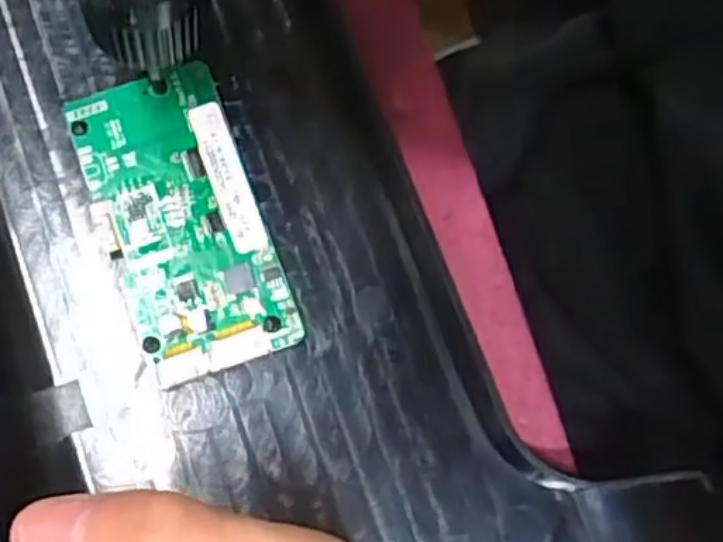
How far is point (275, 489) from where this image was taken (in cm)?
24.5

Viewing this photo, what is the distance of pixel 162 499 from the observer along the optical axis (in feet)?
0.463

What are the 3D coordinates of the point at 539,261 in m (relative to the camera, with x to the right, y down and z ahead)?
(0.090, -0.005, 0.448)

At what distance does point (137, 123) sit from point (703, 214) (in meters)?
0.219

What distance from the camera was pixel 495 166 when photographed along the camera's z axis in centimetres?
45.3

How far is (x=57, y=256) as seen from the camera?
0.823ft

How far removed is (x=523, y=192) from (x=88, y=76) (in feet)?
0.850

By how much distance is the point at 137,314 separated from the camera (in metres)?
0.246

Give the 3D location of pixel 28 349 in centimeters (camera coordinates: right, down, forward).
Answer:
(-10.2, 2.4, 24.6)

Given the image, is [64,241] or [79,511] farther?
[64,241]

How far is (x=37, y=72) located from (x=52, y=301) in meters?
0.072

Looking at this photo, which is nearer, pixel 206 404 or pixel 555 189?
pixel 206 404

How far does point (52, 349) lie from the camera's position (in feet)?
0.808

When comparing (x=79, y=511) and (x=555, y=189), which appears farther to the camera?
(x=555, y=189)

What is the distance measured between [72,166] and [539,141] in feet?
0.869

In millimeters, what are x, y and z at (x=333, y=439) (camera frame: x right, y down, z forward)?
(-9, 51, 253)

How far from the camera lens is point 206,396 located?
0.248 m

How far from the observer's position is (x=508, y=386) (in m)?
0.267

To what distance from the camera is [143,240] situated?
250 millimetres

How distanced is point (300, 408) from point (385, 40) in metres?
0.128

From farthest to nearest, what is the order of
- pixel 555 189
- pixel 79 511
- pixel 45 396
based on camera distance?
pixel 555 189 > pixel 45 396 > pixel 79 511

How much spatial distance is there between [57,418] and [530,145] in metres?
0.292

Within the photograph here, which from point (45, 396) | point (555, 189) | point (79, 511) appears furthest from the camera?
point (555, 189)
